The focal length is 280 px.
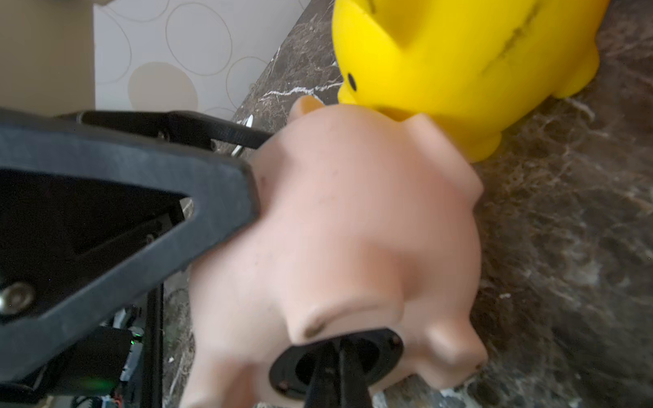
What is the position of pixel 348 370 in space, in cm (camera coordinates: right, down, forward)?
(0.6, 4.4, 7.8)

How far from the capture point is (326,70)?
0.323 metres

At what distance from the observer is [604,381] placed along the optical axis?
8.5cm

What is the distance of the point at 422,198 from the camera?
3.12 inches

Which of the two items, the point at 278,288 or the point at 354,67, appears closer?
the point at 278,288

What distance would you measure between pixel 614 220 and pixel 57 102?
0.221m

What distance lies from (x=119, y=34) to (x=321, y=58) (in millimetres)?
338

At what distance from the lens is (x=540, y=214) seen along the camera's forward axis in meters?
0.117

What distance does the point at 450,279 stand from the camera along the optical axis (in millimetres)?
80

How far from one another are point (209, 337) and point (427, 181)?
0.077 m

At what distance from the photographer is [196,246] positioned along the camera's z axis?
0.072 m

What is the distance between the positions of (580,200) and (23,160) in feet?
0.584

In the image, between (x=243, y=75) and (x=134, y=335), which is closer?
(x=134, y=335)

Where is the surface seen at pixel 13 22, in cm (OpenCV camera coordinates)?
(-10.2, -5.5, 9.4)

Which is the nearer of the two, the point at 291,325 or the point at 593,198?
the point at 291,325

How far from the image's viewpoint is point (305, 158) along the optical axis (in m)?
0.081

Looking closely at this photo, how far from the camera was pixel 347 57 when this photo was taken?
0.388ft
